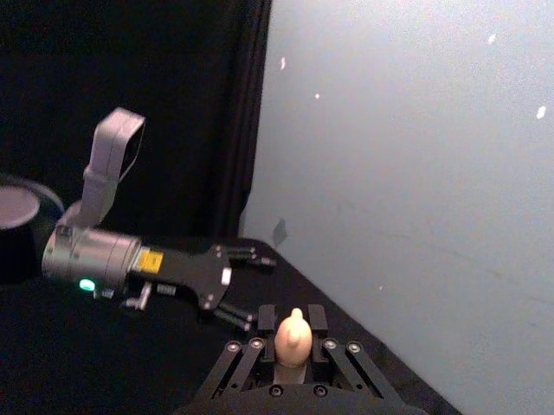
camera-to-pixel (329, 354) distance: 13.0 cm
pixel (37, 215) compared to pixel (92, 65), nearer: pixel (37, 215)
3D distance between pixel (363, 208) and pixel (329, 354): 47.5 cm
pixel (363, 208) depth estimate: 58.4 cm
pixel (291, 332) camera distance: 13.9 cm
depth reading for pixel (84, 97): 80.1 cm
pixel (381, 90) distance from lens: 55.9 cm
